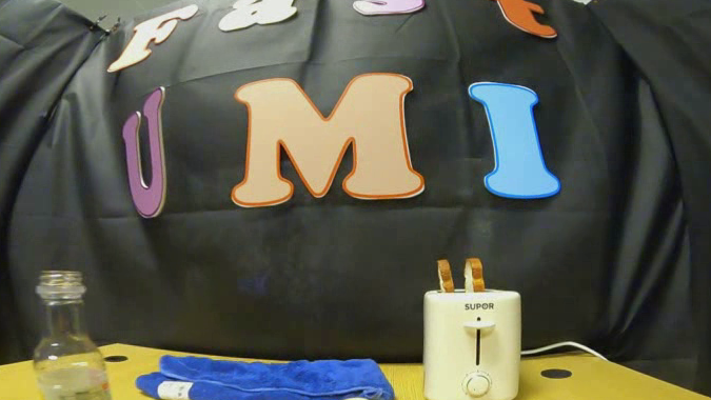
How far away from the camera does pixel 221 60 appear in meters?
0.763

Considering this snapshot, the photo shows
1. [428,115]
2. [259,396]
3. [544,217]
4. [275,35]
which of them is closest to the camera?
[259,396]

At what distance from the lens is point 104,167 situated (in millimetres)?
711

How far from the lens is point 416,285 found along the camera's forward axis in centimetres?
60.9

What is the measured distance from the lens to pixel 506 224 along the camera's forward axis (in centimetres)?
61.4

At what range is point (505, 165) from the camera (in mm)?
642

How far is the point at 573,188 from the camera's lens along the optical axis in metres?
0.606

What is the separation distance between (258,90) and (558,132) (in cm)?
66.3

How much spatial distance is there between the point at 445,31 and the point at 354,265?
0.711 metres

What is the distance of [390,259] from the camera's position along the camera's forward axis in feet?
2.038

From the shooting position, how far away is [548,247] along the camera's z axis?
58.6cm

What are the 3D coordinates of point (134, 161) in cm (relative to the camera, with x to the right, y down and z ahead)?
(-52.8, -14.1, 69.1)

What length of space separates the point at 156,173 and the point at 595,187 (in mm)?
921

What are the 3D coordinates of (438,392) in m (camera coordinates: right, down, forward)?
(0.111, 0.275, 0.356)

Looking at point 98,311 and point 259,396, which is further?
point 98,311

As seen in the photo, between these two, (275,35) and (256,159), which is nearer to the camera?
(256,159)

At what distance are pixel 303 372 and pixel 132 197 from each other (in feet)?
2.009

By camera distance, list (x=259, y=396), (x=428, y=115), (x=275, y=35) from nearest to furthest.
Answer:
(x=259, y=396), (x=428, y=115), (x=275, y=35)

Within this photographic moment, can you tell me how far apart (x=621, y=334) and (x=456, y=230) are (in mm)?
476

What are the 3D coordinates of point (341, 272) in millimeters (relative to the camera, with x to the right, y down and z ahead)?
(-26, 155, 624)

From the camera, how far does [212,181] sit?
0.673 m

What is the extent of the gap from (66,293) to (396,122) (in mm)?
637
